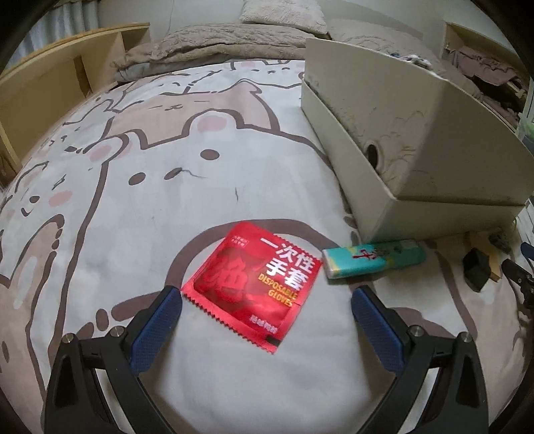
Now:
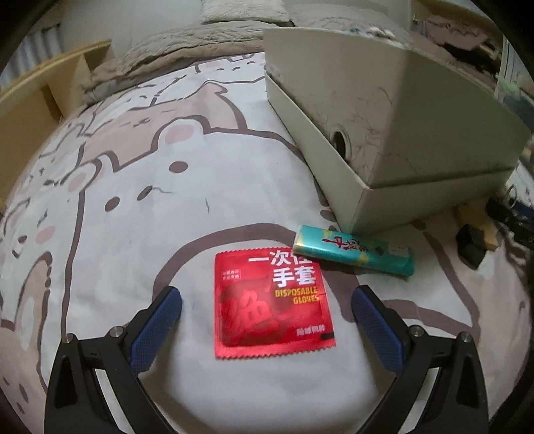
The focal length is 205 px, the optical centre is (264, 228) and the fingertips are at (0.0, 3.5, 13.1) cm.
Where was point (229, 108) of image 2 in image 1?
[263, 108]
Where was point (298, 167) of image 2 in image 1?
[326, 173]
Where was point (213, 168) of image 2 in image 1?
[244, 161]
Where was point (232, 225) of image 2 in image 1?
[258, 216]
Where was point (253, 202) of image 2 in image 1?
[281, 199]
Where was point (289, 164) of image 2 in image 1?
[317, 169]
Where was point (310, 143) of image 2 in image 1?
[342, 151]
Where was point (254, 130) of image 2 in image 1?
[286, 133]
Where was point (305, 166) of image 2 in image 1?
[332, 173]
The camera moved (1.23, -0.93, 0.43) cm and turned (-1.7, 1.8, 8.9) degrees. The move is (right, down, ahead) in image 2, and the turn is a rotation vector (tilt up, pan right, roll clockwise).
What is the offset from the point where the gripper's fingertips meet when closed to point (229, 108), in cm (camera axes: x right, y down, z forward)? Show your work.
Same point in image 1: (263, 108)
Lens distortion: too large to triangulate
Depth by eye: about 25.8 cm
Right of the camera: about -5.1 cm
Down from the camera: about -17.4 cm
From the fingertips = (right, down, depth) - fingertips = (-5.1, -17.4, 25.8) - (0.0, 3.5, 13.1) = (-5.1, -20.9, 12.7) cm
Would closing now pinch that exact spot? no
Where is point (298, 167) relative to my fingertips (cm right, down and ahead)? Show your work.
Same point in image 1: (326, 173)
Lens distortion: too large to triangulate
Depth by eye: about 17.3 cm
Right of the camera: about 3.0 cm
Down from the camera: about -5.4 cm
From the fingertips = (right, down, depth) - fingertips = (3.0, -5.4, 17.3) - (0.0, 3.5, 13.1) = (3.0, -8.9, 4.2) cm
Would closing now pinch that exact spot? no
